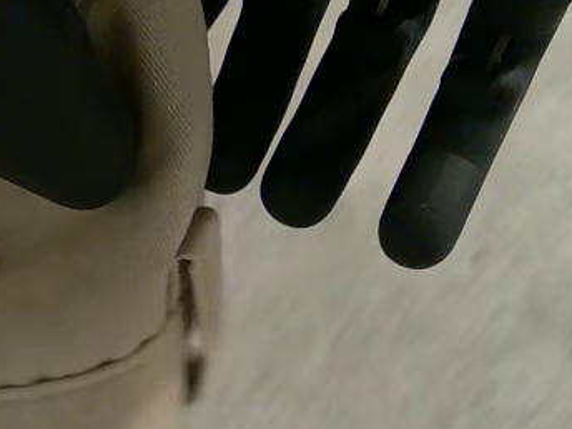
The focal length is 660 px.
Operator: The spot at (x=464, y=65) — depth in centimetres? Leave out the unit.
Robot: 13.0
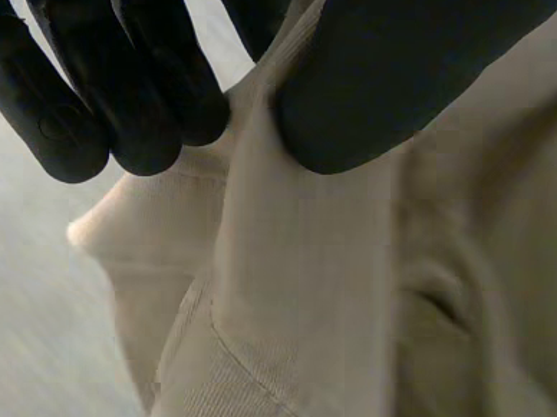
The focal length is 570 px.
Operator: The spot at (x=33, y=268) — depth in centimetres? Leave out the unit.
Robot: 56.4
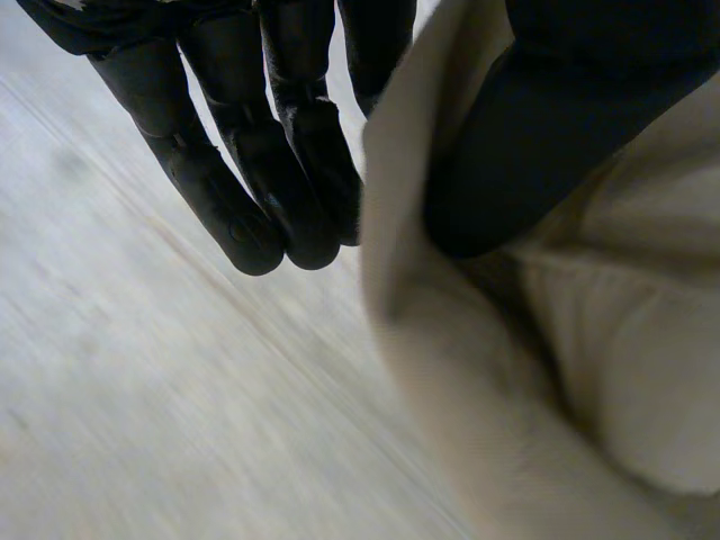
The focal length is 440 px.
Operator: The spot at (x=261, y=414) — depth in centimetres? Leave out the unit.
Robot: 51.6
